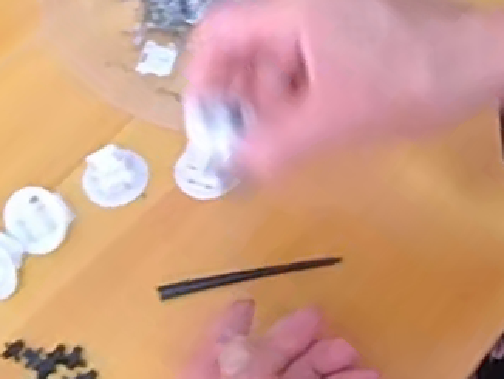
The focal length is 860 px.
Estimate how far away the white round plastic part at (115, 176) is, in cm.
45.4
